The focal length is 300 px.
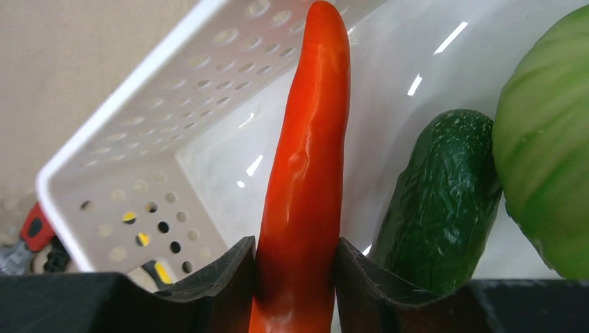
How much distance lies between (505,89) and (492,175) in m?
0.033

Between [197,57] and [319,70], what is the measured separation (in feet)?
0.143

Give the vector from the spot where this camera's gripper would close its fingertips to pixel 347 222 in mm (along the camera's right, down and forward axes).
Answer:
(30, -5, 31)

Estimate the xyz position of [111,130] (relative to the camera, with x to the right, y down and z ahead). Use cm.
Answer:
(-8.1, -1.7, 12.8)

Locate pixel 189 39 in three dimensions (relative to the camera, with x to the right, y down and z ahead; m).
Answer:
(-0.034, -0.041, 0.093)

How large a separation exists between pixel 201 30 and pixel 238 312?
8.4 cm

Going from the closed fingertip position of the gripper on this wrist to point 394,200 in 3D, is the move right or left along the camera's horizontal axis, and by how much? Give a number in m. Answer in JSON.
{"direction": "right", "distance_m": 0.046}

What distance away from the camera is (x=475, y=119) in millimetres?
116

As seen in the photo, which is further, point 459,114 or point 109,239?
point 109,239

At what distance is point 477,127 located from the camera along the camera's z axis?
0.114 m

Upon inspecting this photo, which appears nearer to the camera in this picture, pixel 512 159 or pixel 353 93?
pixel 512 159

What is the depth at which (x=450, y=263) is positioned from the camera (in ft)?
0.398

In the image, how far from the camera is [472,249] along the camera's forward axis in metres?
0.120

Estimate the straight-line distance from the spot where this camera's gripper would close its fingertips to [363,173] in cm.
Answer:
5.4

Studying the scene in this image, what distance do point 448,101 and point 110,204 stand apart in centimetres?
18.4

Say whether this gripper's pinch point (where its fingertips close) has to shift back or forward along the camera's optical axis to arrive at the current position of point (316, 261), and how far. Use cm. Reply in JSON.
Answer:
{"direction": "back", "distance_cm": 3.1}

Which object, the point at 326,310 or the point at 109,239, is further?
the point at 109,239

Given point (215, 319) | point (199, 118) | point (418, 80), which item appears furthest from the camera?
point (199, 118)

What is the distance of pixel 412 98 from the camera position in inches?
5.72

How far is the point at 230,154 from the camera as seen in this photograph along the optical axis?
7.74 inches

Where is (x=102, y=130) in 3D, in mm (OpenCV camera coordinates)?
(-82, -17, 124)

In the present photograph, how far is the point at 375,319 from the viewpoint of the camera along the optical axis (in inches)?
2.44

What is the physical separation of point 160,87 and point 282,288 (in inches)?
3.51

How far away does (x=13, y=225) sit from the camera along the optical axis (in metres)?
0.347

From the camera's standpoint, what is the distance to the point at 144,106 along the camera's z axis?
122mm

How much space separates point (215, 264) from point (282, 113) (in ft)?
0.328

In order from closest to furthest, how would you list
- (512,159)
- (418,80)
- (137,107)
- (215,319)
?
(215,319)
(512,159)
(137,107)
(418,80)
